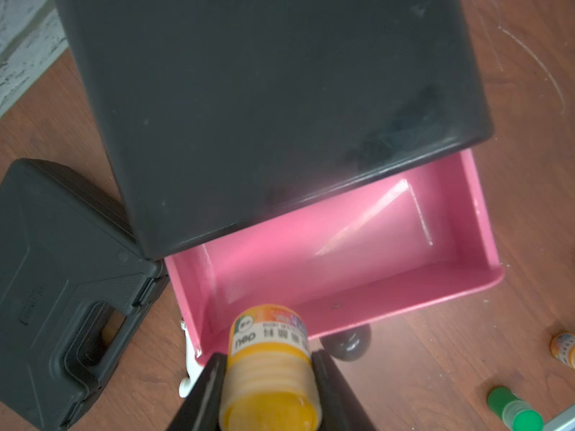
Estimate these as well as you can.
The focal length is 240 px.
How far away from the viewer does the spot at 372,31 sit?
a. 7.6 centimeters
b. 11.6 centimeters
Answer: b
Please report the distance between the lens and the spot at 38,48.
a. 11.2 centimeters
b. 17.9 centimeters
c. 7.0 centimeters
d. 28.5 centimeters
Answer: d
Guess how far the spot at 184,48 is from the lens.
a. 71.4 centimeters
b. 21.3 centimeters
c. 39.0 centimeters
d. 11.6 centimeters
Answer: d
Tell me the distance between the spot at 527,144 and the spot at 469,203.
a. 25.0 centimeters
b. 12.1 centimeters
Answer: a
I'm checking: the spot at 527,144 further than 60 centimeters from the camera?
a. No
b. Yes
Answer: a
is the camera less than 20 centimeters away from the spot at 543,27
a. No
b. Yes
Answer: a
